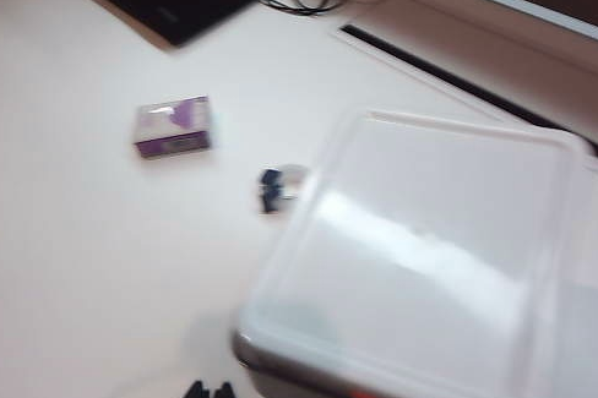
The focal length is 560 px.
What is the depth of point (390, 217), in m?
0.279
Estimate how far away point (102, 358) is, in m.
0.432
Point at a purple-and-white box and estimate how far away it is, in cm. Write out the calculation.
Location: (175, 126)
Edge pixels: (135, 133), (210, 121)
Size in pixels = √((210 - 135)² + (133 - 121)²) = 76 px
True size ≈ 7.8 cm
Distance = focal length × true size / size in pixels = 560 × 7.8 / 76 = 57.5 cm
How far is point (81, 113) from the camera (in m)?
0.656
